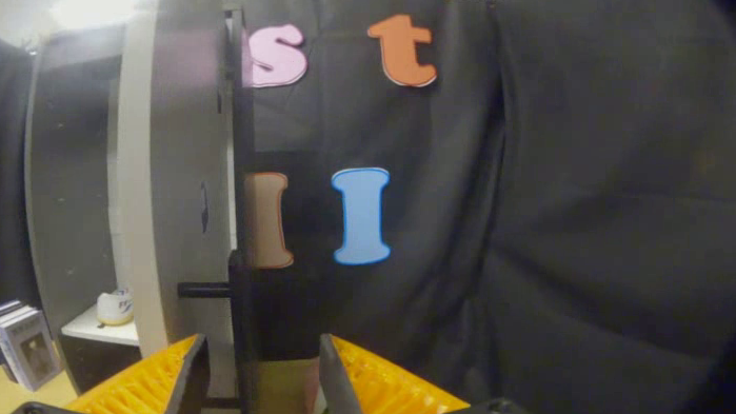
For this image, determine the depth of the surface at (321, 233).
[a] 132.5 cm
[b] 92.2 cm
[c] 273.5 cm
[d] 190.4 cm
b
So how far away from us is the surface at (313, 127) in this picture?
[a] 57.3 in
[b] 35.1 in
b
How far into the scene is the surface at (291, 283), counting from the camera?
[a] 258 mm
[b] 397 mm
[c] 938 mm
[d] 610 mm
c
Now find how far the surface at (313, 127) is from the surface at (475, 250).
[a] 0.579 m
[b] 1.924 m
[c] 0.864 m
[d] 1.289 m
a
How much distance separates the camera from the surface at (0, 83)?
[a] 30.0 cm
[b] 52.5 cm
b
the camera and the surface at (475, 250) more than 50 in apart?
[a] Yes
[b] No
b
